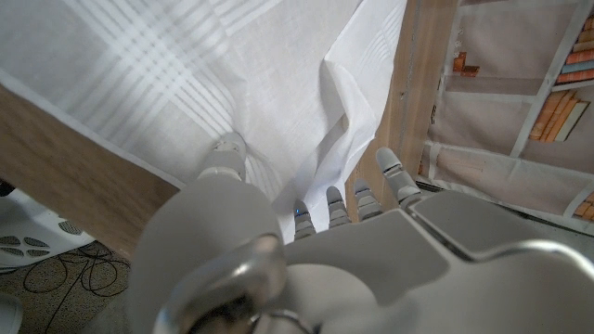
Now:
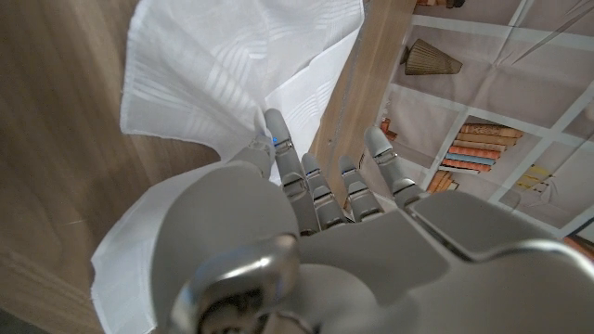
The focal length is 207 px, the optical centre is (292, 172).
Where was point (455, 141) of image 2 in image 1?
[575, 46]
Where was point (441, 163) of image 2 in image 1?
[555, 83]
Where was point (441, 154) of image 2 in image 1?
[553, 71]
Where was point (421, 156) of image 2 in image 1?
[521, 82]
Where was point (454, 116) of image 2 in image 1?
[570, 11]
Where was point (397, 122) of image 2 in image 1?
[477, 52]
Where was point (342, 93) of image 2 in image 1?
[411, 32]
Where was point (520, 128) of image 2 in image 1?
out of view
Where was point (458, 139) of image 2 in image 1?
[582, 41]
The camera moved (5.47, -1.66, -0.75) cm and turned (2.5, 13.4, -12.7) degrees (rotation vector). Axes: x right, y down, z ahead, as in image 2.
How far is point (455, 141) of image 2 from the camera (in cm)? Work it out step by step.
In image 1: (575, 46)
Lens distortion: small, but non-square pixels can throw off triangulation
Depth by eye ~ 55.3 cm
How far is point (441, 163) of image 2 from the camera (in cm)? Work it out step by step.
In image 1: (555, 83)
Lens distortion: small, but non-square pixels can throw off triangulation
Depth by eye ~ 60.2 cm
